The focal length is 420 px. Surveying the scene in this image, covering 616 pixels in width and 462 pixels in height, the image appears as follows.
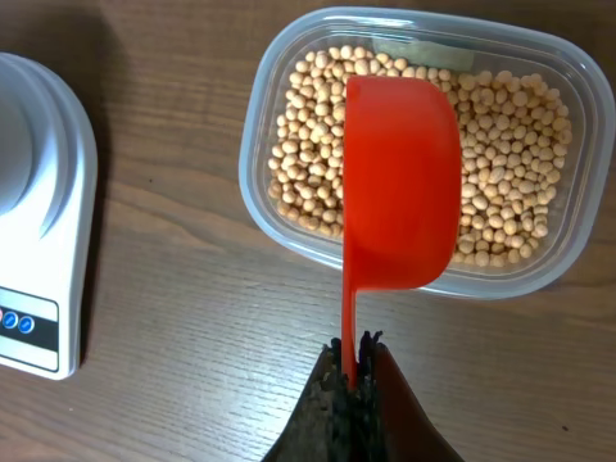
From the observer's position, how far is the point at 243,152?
0.661 ft

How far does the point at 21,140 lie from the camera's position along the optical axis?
263 mm

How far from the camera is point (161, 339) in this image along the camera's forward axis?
305 mm

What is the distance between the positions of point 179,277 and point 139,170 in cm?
8.1

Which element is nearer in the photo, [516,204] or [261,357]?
[516,204]

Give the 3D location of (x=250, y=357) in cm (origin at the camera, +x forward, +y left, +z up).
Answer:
(28.7, 3.8, -8.6)

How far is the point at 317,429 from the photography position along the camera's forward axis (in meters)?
0.06

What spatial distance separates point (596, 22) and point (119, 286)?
35.0 cm

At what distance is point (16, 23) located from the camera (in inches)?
12.80

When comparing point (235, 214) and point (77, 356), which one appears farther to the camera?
point (77, 356)

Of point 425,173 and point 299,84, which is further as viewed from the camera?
point 299,84

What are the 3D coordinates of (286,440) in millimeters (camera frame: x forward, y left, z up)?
(61, 3, -30)

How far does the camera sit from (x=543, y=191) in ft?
0.61

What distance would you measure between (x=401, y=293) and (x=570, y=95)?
0.14 m

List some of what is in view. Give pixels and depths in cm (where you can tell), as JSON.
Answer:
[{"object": "red scoop", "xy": [401, 181], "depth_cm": 9.1}, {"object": "clear tub", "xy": [593, 154]}]

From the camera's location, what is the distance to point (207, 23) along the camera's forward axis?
28.4 centimetres

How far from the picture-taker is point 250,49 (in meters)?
0.28

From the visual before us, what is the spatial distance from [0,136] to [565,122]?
0.30 m
